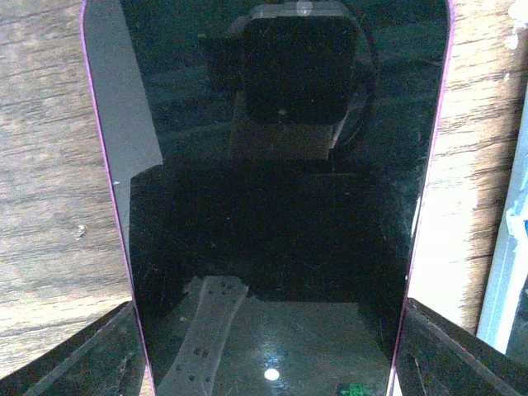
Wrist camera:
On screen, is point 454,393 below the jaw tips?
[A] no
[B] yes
B
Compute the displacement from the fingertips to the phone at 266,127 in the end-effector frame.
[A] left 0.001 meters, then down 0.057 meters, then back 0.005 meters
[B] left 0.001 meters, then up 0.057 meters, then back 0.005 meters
B
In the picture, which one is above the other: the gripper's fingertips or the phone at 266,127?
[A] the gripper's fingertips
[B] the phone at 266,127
B
